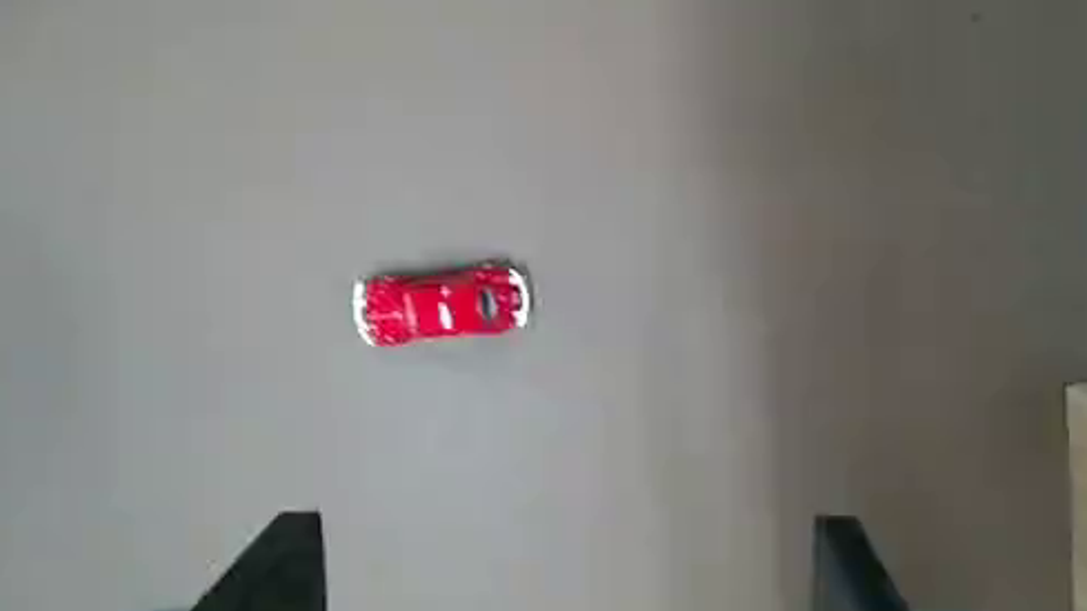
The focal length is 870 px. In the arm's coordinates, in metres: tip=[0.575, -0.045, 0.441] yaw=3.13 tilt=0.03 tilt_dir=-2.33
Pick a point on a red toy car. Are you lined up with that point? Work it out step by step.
Red toy car: at (479, 301)
Going straight down, the gripper lands at: (605, 258)
Offset right in the picture ≈ -0.084 m
Offset up in the picture ≈ -0.024 m
Picture right, in the arm's axes = (cos(yaw), sin(yaw)) = (cos(3.13), sin(3.13)) = (-1.000, 0.012)
Picture up, in the arm's axes = (-sin(yaw), cos(yaw)) = (-0.012, -1.000)
Move = offset right × picture right + offset up × picture up = -0.084 × (-1.000, 0.012) + (-0.024) × (-0.012, -1.000) = (0.084, 0.023) m
New position = tip + move = (0.575, -0.045) + (0.084, 0.023) = (0.659, -0.022) m
Distance to move = √(0.084² + 0.023²) = 0.087 m
Lined up (within 0.02 m)? 0.087 ≥ 0.02, so no
